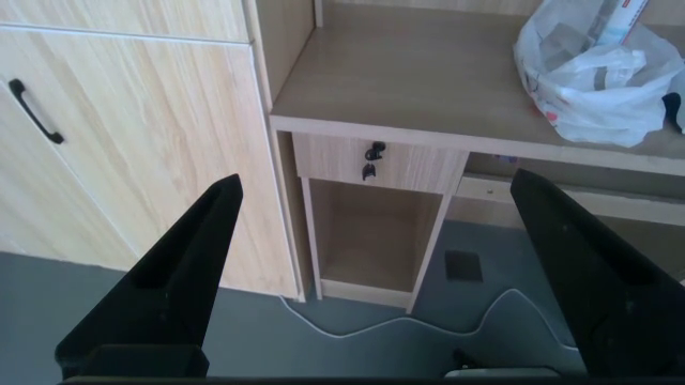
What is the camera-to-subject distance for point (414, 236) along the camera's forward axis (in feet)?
3.49

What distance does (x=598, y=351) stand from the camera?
3.38 inches

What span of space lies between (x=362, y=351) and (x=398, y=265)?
0.26 m

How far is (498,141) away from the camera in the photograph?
52.1 cm

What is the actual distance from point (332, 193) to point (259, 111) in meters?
0.46

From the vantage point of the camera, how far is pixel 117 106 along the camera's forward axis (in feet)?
1.87

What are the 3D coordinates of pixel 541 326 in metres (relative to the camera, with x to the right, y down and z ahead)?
(0.590, 0.363, 1.034)

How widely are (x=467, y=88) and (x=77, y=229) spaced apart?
3.205ft

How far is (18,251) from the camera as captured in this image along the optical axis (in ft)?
3.40

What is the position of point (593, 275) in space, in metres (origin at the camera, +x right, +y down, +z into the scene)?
(0.063, 0.018, 0.087)

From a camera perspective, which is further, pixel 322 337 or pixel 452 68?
pixel 322 337

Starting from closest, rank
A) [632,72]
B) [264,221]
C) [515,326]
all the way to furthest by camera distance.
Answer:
[632,72] → [264,221] → [515,326]

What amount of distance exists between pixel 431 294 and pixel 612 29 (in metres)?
0.80

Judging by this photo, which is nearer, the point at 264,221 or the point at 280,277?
the point at 264,221

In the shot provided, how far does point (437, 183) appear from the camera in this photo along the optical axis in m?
0.62

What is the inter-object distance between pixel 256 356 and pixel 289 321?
13.1 cm

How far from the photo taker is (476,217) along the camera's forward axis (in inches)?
48.24

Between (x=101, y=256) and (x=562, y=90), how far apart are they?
115.2 cm

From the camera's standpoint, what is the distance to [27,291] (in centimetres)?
105.6

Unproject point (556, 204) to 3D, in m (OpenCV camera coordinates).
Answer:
(0.065, 0.000, 0.105)

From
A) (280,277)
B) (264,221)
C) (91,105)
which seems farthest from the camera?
(280,277)

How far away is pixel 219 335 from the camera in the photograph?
101.7 cm

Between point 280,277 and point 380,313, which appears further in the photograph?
point 380,313
